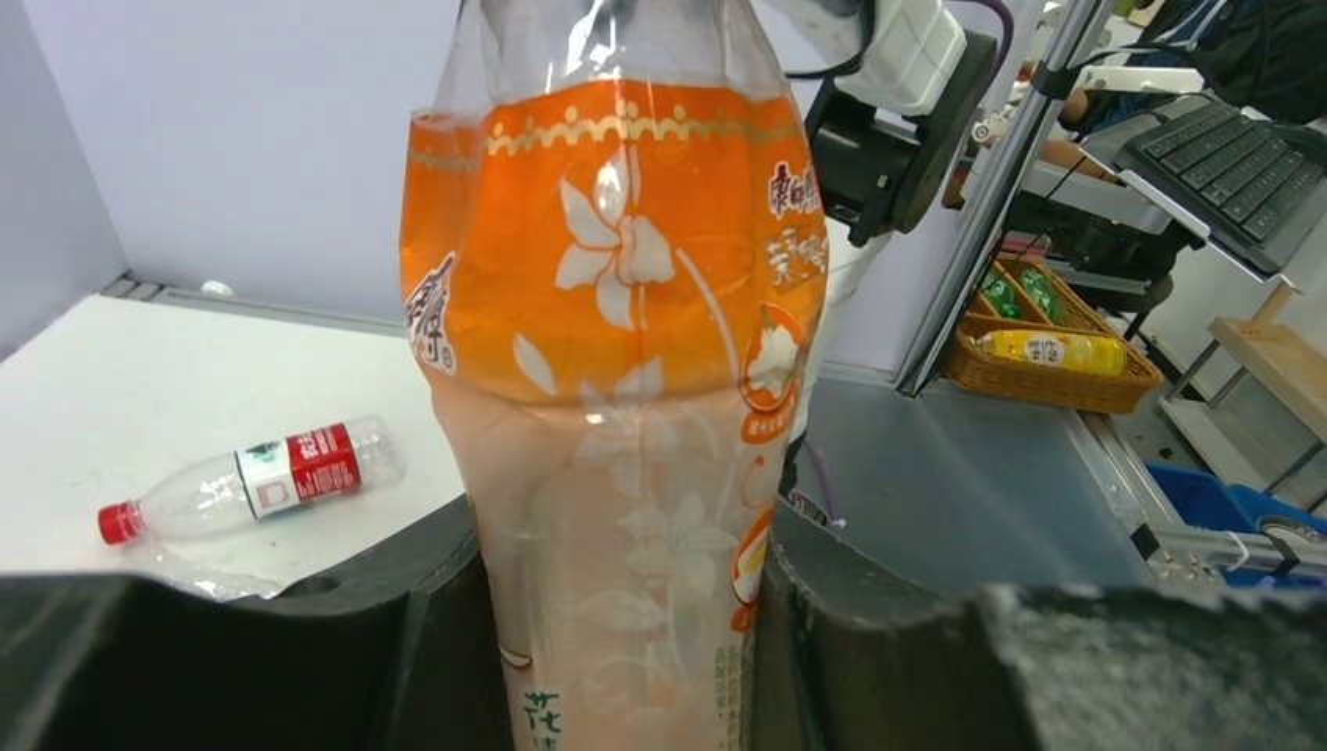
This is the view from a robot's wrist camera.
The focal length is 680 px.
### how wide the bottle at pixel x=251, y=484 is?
60 millimetres.

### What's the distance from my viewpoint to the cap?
544 millimetres.

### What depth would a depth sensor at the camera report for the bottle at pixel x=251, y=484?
571 millimetres.

